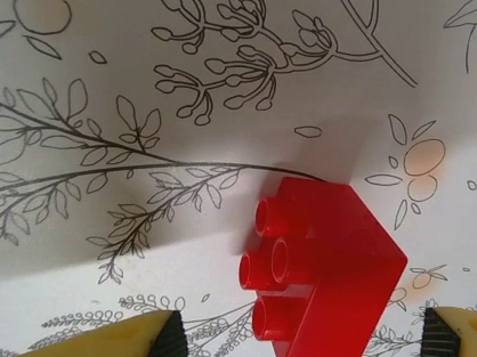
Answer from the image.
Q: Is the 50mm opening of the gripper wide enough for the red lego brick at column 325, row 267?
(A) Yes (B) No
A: A
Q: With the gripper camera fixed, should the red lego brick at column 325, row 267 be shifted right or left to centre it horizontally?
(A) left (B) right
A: A
